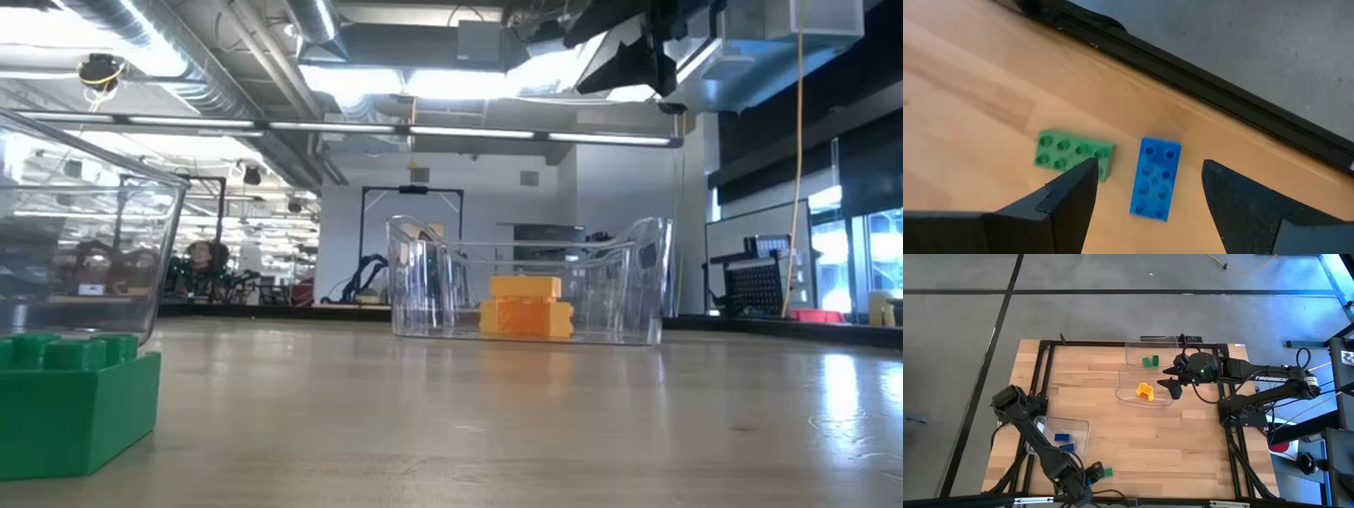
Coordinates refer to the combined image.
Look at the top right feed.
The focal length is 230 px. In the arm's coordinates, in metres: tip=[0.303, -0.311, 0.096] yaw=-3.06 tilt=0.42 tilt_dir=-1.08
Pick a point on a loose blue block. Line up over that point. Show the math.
Loose blue block: pixel (1155, 177)
Where the gripper would land: (1161, 154)
Error right in the picture: about -0.006 m
Error up in the picture: about -0.020 m
Picture right, in the arm's axes = (cos(yaw), sin(yaw)) = (cos(-3.06), sin(-3.06)) = (-0.997, -0.082)
Picture up, in the arm's axes = (-sin(yaw), cos(yaw)) = (0.082, -0.997)
Move = error right * picture right + error up * picture up = -0.006 * (-0.997, -0.082) + (-0.020) * (0.082, -0.997) = (0.004, 0.020) m
Goal = tip + move = (0.303, -0.311) + (0.004, 0.020) = (0.307, -0.291) m
Distance to move = sqrt(0.004^2 + 0.020^2) = 0.02040 m
Lined up before moving (within 0.02 m)? 0.02040 >= 0.02, so no
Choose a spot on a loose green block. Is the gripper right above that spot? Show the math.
Loose green block: pixel (1074, 152)
Where the gripper would land: (1161, 154)
Error right in the picture: about -0.081 m
Error up in the picture: about 0.001 m
Picture right, in the arm's axes = (cos(yaw), sin(yaw)) = (cos(-3.06), sin(-3.06)) = (-0.997, -0.082)
Picture up, in the arm's axes = (-sin(yaw), cos(yaw)) = (0.082, -0.997)
Move = error right * picture right + error up * picture up = -0.081 * (-0.997, -0.082) + 0.001 * (0.082, -0.997) = (0.081, 0.006) m
Goal = tip + move = (0.303, -0.311) + (0.081, 0.006) = (0.384, -0.305) m
Distance to move = sqrt(0.081^2 + 0.006^2) = 0.081 m
Lined up (within 0.02 m)? 0.081 >= 0.02, so no
